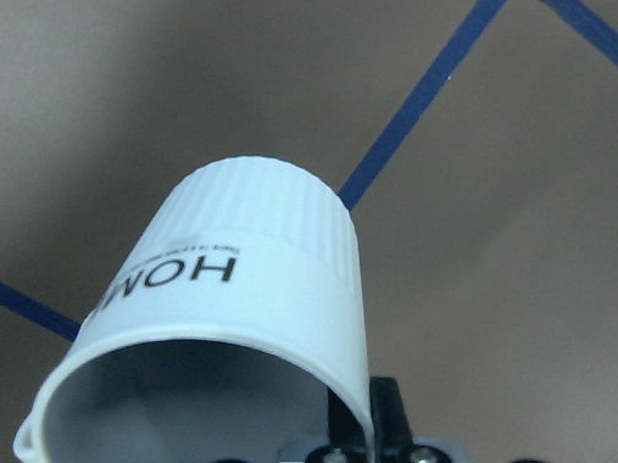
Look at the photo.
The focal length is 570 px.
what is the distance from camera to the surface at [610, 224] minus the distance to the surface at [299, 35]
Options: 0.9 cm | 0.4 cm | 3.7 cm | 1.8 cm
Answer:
3.7 cm
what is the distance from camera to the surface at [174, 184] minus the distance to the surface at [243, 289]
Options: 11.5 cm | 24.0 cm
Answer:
11.5 cm
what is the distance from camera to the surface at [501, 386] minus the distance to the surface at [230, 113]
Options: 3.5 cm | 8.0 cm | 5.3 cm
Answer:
5.3 cm
